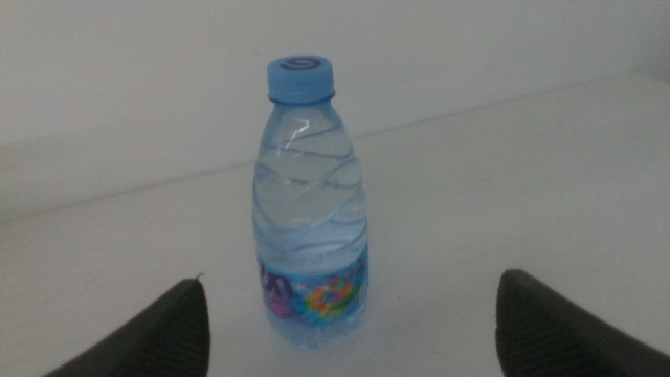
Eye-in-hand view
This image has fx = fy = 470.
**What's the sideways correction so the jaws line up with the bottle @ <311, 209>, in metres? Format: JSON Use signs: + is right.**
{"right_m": -0.016}

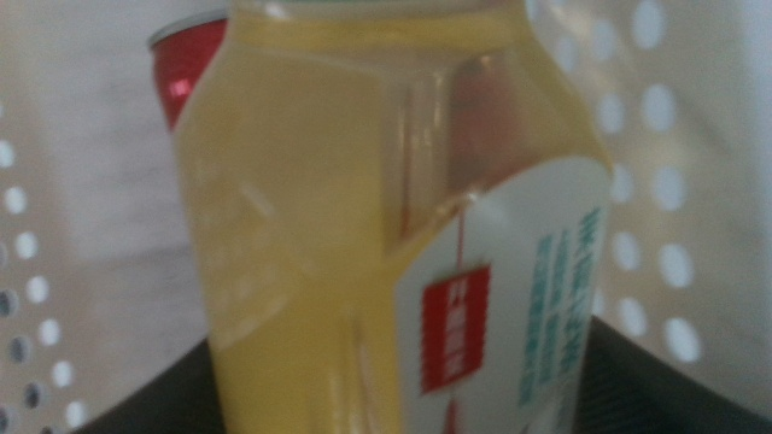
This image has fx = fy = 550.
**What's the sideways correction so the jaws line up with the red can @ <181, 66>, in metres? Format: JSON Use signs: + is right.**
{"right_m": -0.077}

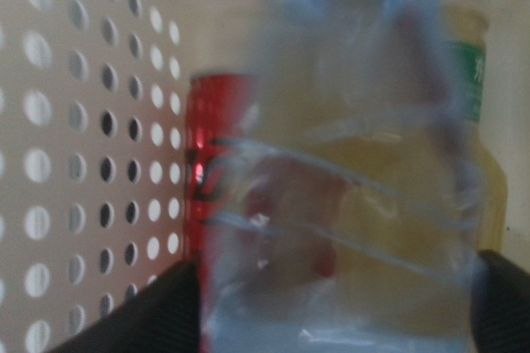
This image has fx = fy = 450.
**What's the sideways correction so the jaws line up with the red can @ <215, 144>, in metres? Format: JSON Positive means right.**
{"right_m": -0.042}

